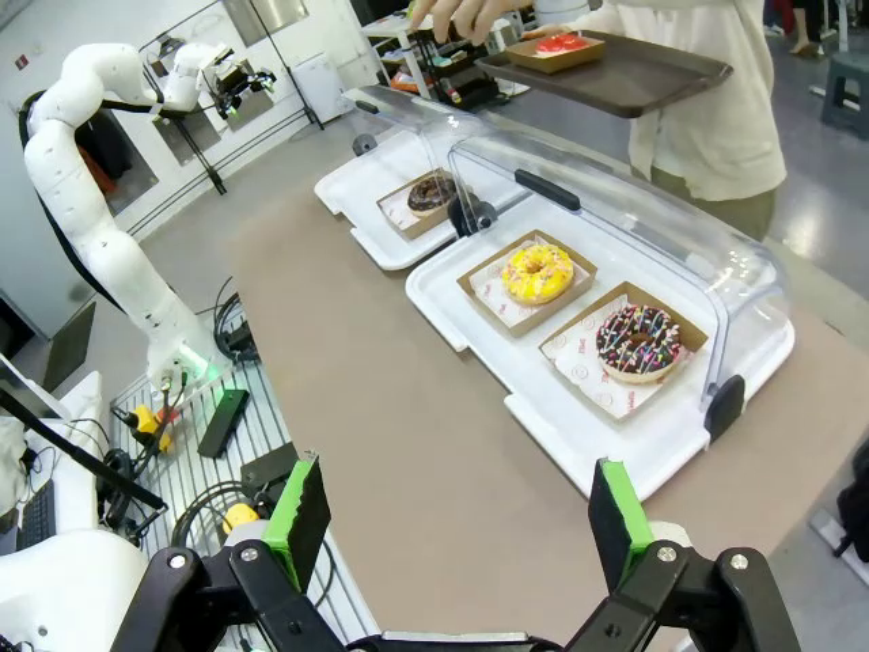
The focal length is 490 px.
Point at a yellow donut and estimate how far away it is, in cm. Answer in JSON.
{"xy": [538, 272], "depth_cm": 62.5}
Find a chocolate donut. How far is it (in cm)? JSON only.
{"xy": [638, 338], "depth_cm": 49.3}
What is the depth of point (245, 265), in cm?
97.8
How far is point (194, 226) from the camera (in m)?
3.427
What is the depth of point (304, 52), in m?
3.521
